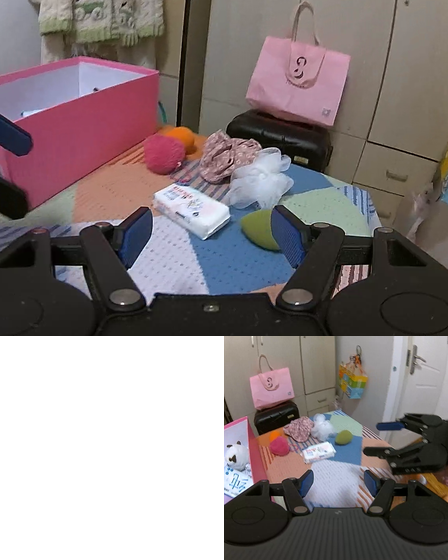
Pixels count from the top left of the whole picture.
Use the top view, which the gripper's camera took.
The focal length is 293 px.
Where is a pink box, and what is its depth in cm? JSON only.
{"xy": [86, 146], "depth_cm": 35.9}
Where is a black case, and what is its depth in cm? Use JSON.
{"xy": [280, 136], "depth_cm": 94.1}
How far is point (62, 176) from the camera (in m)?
0.328
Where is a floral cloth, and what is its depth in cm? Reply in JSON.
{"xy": [227, 158], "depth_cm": 38.6}
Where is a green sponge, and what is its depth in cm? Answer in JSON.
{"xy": [260, 228], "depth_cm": 28.3}
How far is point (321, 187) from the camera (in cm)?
41.6
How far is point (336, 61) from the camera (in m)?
0.893
